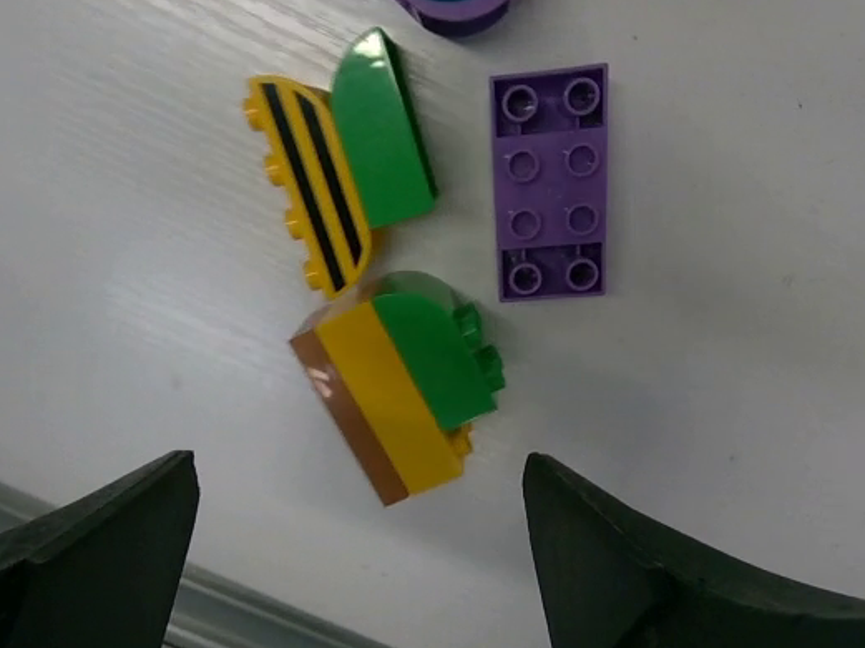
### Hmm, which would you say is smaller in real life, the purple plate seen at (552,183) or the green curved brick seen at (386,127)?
the green curved brick

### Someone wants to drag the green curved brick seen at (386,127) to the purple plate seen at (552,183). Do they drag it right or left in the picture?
right

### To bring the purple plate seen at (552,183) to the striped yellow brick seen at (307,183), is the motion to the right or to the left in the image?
left

